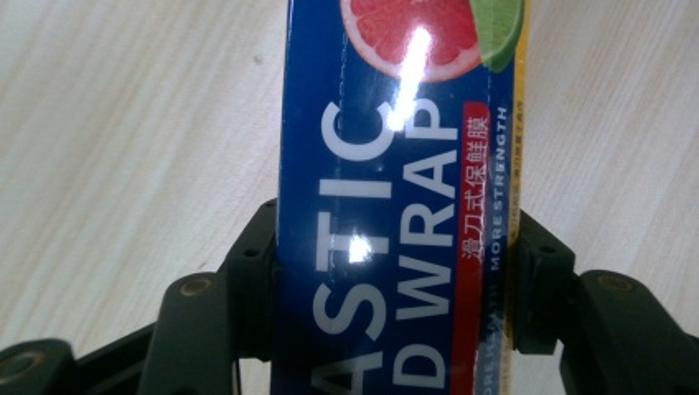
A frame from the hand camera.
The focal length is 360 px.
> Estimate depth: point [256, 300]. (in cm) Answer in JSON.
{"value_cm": 7.3}
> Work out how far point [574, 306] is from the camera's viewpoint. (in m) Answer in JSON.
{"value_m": 0.068}
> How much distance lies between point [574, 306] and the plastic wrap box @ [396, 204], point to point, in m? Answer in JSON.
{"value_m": 0.039}
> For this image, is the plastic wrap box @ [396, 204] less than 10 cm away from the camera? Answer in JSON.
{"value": true}
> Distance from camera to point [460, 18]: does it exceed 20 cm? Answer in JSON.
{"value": false}
